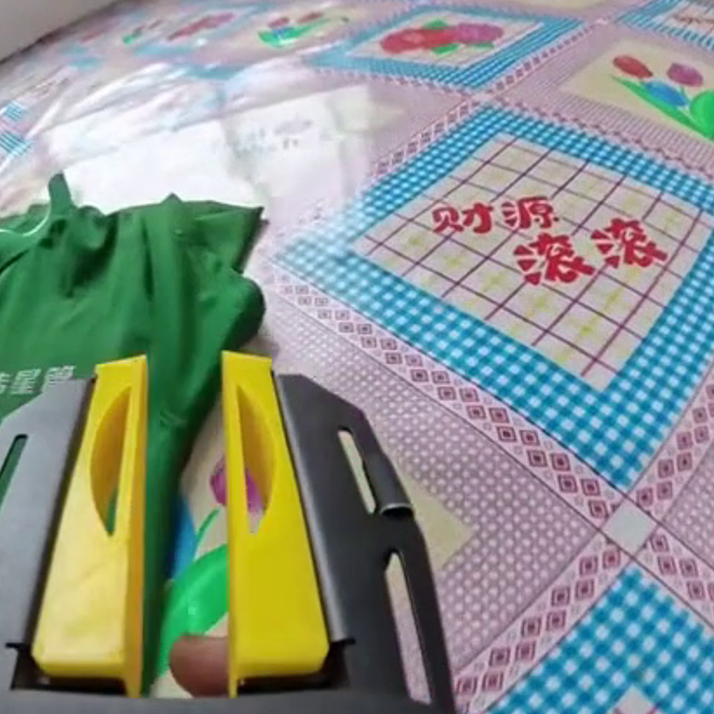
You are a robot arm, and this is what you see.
Q: Give the depth of the spot at pixel 2,643 relative to the camera. Report lengths in meters.
A: Approx. 0.05 m.
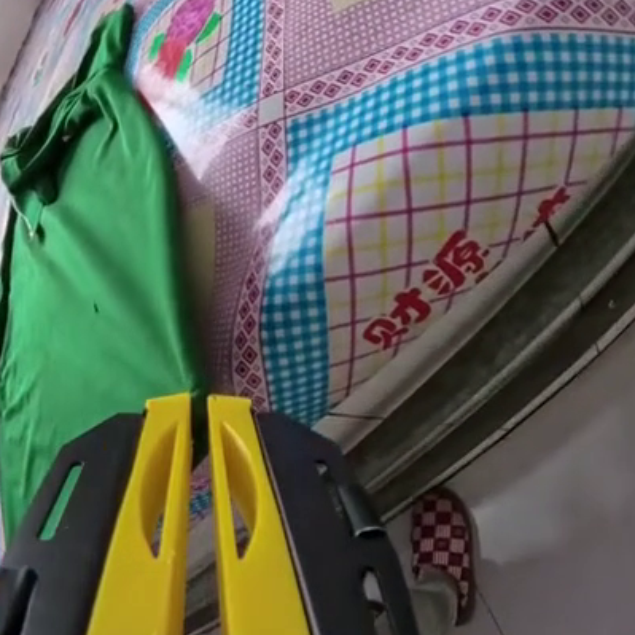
Q: Give the depth of the spot at pixel 295,144 relative to the camera. Report lengths in meters.
A: Approx. 0.32 m.
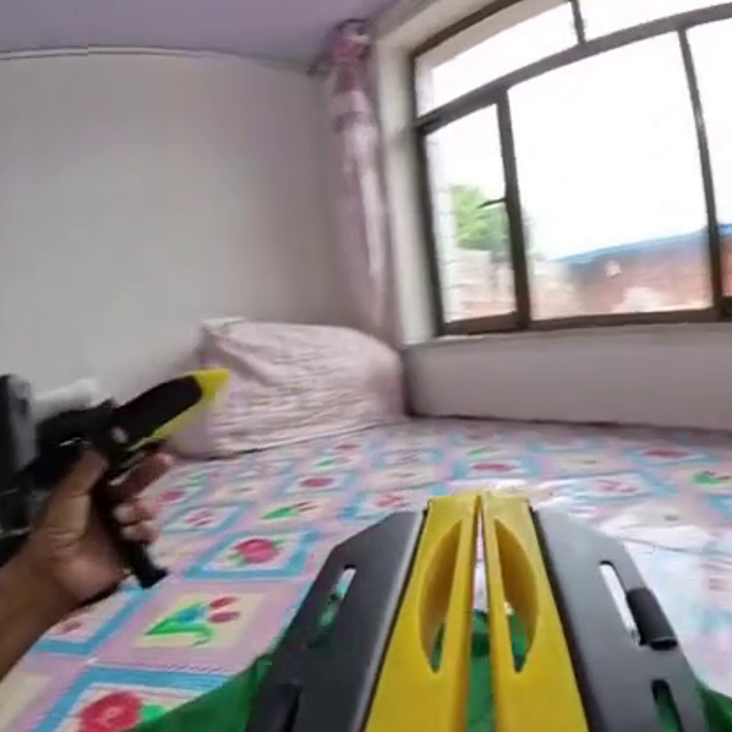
Q: Give the depth of the spot at pixel 327,291 relative to the camera. Report lengths in meters.
A: Approx. 2.92 m.
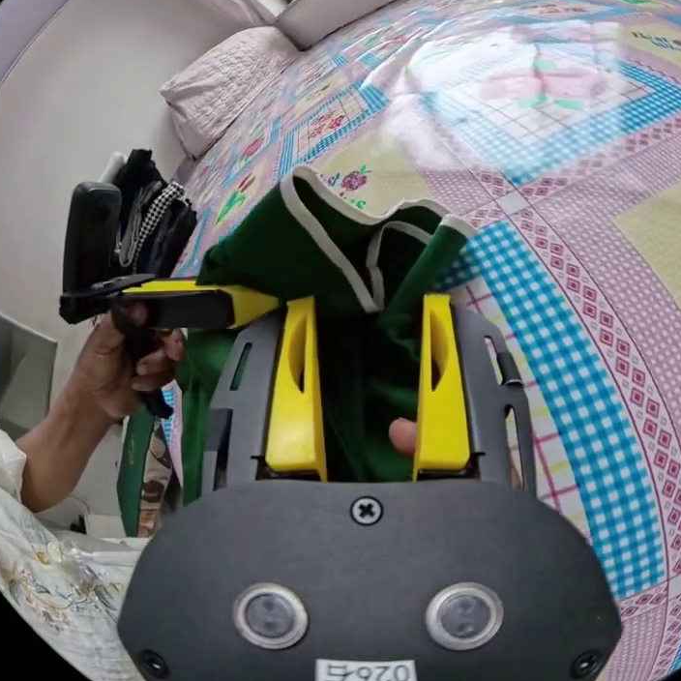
Q: Give the depth of the spot at pixel 169,147 relative to the camera. Report lengths in meters.
A: Approx. 1.58 m.
